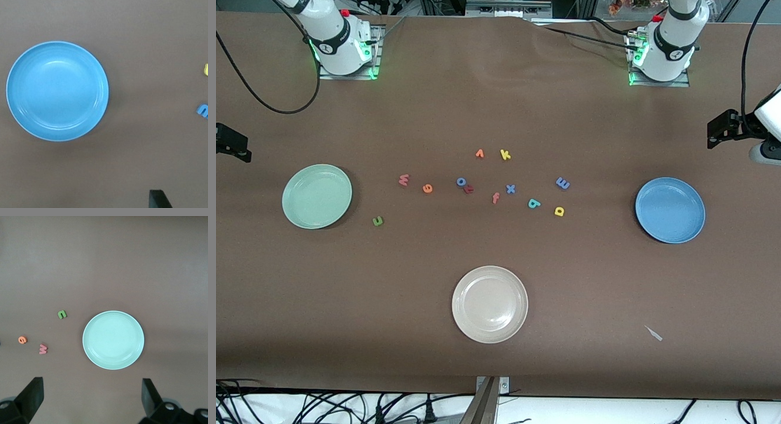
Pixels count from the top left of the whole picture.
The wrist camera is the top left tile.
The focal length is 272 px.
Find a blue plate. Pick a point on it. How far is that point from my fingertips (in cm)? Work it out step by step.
Where the fingertips would meet: pixel (69, 196), depth ~ 16.4 cm
Blue plate: pixel (57, 92), depth ~ 54.4 cm
Ahead = object depth - fingertip depth = 54.4 - 16.4 = 38.0 cm
Right of the fingertips ~ -4.8 cm
Down from the fingertips ~ -6.5 cm
Straight-line distance = sqrt(ahead**2 + right**2 + down**2) = sqrt(38.0**2 + (-4.8)**2 + (-6.5)**2) = 38.8 cm
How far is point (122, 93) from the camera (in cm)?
55.3
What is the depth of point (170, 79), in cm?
55.0
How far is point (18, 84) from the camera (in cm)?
53.2
